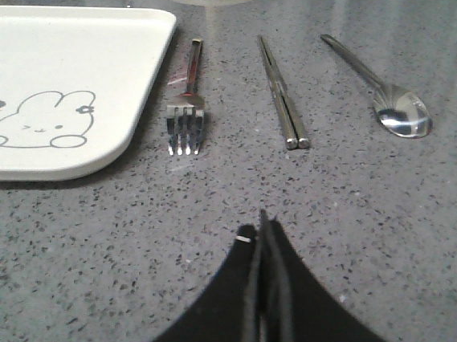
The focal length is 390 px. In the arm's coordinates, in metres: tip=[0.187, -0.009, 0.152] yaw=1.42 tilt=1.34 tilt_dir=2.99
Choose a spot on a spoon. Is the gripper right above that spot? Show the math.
Spoon: at (381, 91)
Going straight down, the gripper lands at: (268, 341)
Error right in the image ≈ 0.088 m
Error up in the image ≈ 0.184 m
Image right, in the arm's axes = (cos(yaw), sin(yaw)) = (cos(1.42), sin(1.42)) = (0.150, 0.989)
Image up, in the arm's axes = (-sin(yaw), cos(yaw)) = (-0.989, 0.150)
Move = error right × image right + error up × image up = 0.088 × (0.150, 0.989) + 0.184 × (-0.989, 0.150) = (-0.169, 0.115) m
New position = tip + move = (0.187, -0.009) + (-0.169, 0.115) = (0.018, 0.106) m
Length of the move = √((-0.169)² + 0.115²) = 0.204 m
Lined up (within 0.02 m)? 0.204 ≥ 0.02, so no
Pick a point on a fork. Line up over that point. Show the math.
Fork: at (186, 103)
Going straight down, the gripper lands at: (268, 341)
Error right in the image ≈ -0.047 m
Error up in the image ≈ 0.142 m
Image right, in the arm's axes = (cos(yaw), sin(yaw)) = (cos(1.42), sin(1.42)) = (0.150, 0.989)
Image up, in the arm's axes = (-sin(yaw), cos(yaw)) = (-0.989, 0.150)
Move = error right × image right + error up × image up = -0.047 × (0.150, 0.989) + 0.142 × (-0.989, 0.150) = (-0.147, -0.025) m
New position = tip + move = (0.187, -0.009) + (-0.147, -0.025) = (0.040, -0.034) m
Length of the move = √((-0.147)² + (-0.025)²) = 0.149 m
Lined up to begin with (within 0.02 m)? 0.149 ≥ 0.02, so no
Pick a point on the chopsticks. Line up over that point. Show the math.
Chopsticks: at (281, 95)
Going straight down, the gripper lands at: (268, 341)
Error right in the image ≈ 0.015 m
Error up in the image ≈ 0.181 m
Image right, in the arm's axes = (cos(yaw), sin(yaw)) = (cos(1.42), sin(1.42)) = (0.150, 0.989)
Image up, in the arm's axes = (-sin(yaw), cos(yaw)) = (-0.989, 0.150)
Move = error right × image right + error up × image up = 0.015 × (0.150, 0.989) + 0.181 × (-0.989, 0.150) = (-0.177, 0.042) m
New position = tip + move = (0.187, -0.009) + (-0.177, 0.042) = (0.010, 0.033) m
Length of the move = √((-0.177)² + 0.042²) = 0.182 m
Lined up to begin with (within 0.02 m)? 0.182 ≥ 0.02, so no
